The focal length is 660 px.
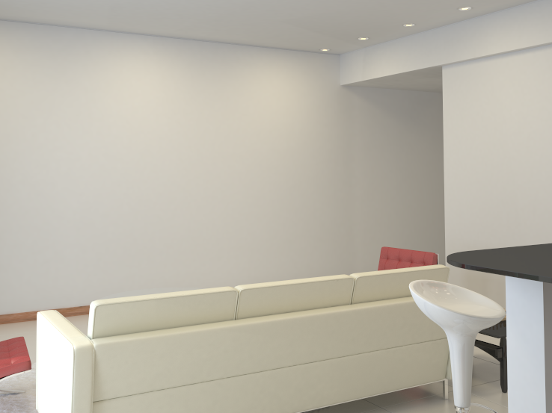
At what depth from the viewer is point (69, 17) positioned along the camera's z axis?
6863mm

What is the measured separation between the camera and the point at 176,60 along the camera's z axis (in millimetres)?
7896

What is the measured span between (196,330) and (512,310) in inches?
63.0

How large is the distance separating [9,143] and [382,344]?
475 cm

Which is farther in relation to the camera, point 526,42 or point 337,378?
point 526,42

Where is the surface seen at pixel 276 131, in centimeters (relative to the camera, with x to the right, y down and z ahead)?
(0, -98, 860)

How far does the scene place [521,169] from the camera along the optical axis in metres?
6.52

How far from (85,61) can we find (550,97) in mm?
4940

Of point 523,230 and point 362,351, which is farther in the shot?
point 523,230

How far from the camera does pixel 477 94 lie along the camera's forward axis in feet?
22.9

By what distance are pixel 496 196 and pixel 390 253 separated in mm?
1359

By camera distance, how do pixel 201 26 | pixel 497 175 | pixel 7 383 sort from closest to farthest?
pixel 7 383
pixel 497 175
pixel 201 26

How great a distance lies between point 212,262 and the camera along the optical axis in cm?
825

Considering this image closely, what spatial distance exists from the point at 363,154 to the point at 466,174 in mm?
2313

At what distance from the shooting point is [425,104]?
982cm

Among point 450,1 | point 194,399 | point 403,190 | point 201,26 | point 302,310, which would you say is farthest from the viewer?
point 403,190

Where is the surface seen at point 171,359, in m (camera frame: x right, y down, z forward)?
(-0.53, 0.78, 3.49)

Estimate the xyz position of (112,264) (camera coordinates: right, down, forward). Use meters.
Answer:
(-1.84, 0.64, 7.65)

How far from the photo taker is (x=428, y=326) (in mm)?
4353

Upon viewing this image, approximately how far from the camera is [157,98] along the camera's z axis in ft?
25.6

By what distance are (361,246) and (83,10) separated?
16.1 ft

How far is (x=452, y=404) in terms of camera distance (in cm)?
452
